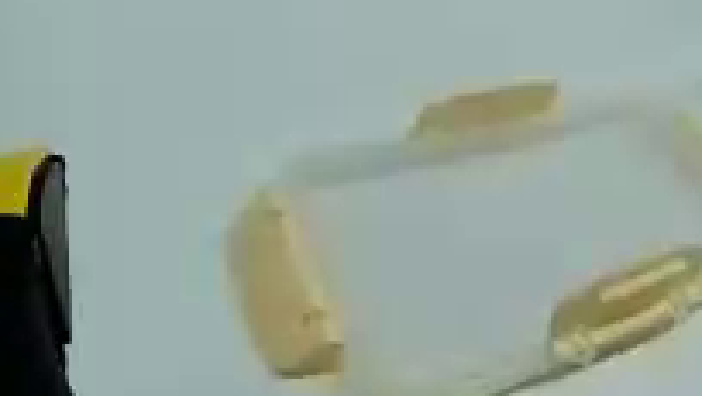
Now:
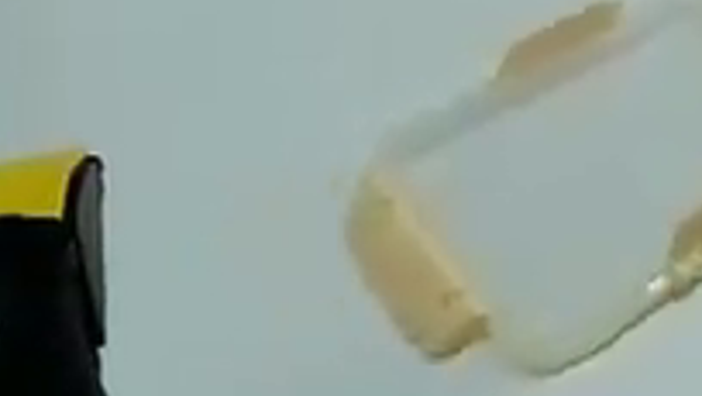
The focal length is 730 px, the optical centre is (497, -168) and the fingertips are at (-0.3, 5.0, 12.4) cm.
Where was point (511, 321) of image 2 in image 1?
[371, 362]
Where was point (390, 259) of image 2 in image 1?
[262, 273]
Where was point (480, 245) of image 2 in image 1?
[357, 283]
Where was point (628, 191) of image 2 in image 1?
[518, 268]
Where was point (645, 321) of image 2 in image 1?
[513, 395]
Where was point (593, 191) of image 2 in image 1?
[488, 257]
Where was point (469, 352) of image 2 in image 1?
[319, 379]
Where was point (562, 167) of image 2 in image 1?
[462, 228]
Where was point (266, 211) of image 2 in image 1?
[159, 200]
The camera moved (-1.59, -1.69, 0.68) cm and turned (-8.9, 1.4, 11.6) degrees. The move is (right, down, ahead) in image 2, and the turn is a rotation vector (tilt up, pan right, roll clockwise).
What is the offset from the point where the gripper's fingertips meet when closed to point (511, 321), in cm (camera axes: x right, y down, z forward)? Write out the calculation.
In image 1: (371, 362)
Lens distortion: too large to triangulate
Depth by eye ≈ 18.7 cm
Right of the camera ≈ 0.4 cm
Down from the camera ≈ 15.0 cm
Offset = (right, down, depth) - fingertips = (0.4, 15.0, 18.7) - (-0.3, 5.0, 12.4) = (0.7, 10.0, 6.3) cm
Is that point where the fingertips would close? no
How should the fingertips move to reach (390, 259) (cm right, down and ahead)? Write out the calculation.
In image 1: (262, 273)
Lens distortion: too large to triangulate
Depth by eye ≈ 20.7 cm
Right of the camera ≈ -3.5 cm
Down from the camera ≈ 14.0 cm
Offset = (right, down, depth) - fingertips = (-3.5, 14.0, 20.7) - (-0.3, 5.0, 12.4) = (-3.2, 9.0, 8.3) cm
Is that point where the fingertips would close? no
